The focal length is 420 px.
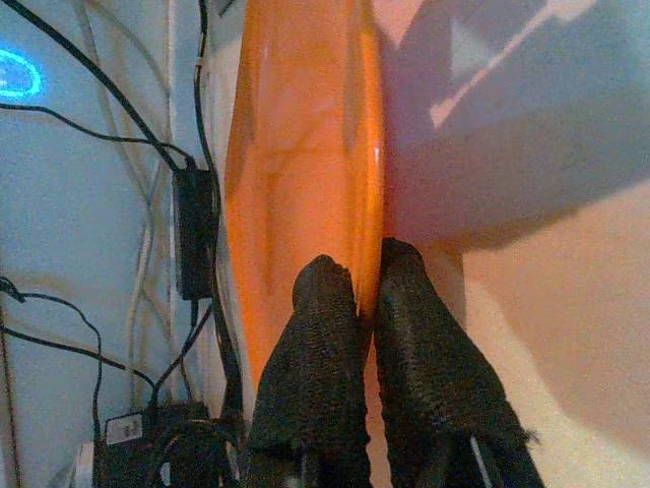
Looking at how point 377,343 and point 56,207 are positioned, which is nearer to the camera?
point 377,343

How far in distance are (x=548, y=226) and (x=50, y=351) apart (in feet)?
1.605

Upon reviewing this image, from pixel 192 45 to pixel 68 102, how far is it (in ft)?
0.415

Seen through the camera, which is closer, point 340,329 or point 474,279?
point 340,329

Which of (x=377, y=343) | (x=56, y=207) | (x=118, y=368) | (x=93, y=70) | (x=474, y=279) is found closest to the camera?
(x=377, y=343)

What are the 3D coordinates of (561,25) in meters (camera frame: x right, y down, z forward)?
(0.048, -0.045, 0.083)

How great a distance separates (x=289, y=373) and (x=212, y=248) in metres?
0.333

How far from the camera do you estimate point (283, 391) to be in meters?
0.063

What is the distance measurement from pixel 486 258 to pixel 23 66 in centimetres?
42.0

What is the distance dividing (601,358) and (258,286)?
0.189 meters

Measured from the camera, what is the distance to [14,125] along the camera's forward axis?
14.05 inches

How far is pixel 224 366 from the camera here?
13.33 inches

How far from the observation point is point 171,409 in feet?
1.446

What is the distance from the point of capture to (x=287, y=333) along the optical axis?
0.237ft

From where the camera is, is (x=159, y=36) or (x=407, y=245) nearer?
(x=407, y=245)

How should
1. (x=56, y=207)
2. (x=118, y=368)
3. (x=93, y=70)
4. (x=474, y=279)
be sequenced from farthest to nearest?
(x=118, y=368), (x=56, y=207), (x=93, y=70), (x=474, y=279)

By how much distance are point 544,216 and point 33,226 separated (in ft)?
1.457

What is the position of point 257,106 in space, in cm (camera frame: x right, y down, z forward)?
(-3.9, -7.7, 22.5)

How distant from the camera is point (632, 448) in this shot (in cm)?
8.0

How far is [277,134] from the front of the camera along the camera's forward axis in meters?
0.208

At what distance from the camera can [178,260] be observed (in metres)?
0.415

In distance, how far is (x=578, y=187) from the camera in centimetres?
8.2

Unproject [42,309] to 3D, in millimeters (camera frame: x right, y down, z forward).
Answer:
(-289, 64, 408)
